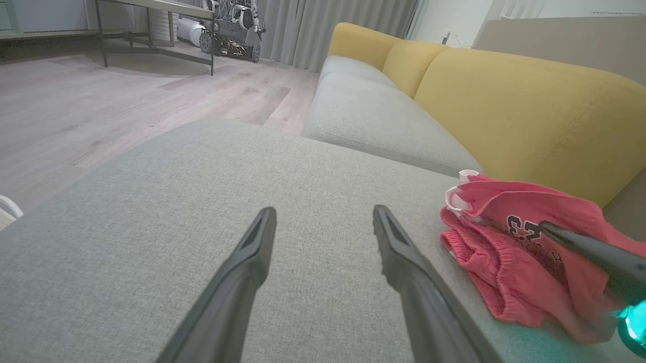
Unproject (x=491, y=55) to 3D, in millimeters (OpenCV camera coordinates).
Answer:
(691, -565, 986)

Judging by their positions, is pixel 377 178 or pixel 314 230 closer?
pixel 314 230

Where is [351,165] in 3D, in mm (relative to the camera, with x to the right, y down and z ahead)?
(48, -47, 425)

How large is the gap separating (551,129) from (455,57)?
80.0 cm

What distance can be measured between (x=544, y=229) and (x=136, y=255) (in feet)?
1.17

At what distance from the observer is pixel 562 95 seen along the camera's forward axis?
1.983 feet

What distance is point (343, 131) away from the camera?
2.220 ft

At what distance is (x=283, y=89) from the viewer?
223.7 cm

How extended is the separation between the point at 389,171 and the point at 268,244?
0.38 metres

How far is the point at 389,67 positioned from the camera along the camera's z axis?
2.34m

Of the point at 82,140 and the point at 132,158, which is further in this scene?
the point at 82,140

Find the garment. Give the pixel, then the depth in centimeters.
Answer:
[509,252], 22.8 centimeters

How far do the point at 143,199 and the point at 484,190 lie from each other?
0.36m

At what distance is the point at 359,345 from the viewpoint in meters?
0.19

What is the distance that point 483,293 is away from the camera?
0.24 metres

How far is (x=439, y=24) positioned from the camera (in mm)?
2216

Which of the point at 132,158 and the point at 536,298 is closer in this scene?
the point at 536,298

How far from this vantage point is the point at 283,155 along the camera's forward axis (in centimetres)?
39.8
